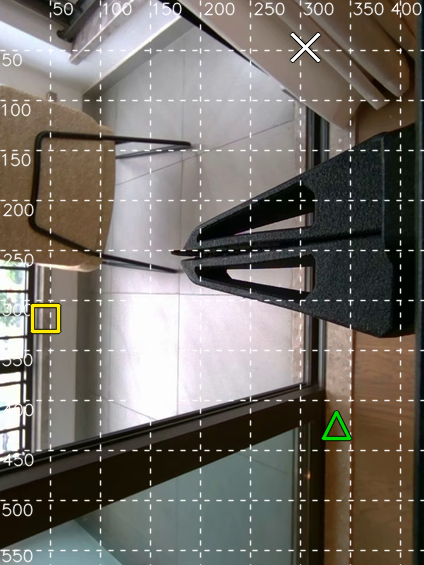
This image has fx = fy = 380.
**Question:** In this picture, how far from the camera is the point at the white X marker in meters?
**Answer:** 0.83

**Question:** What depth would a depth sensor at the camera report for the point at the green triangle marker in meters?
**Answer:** 1.12

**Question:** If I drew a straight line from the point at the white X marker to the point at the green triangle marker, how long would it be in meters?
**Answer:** 1.00

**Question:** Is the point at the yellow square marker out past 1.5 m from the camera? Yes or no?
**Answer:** yes

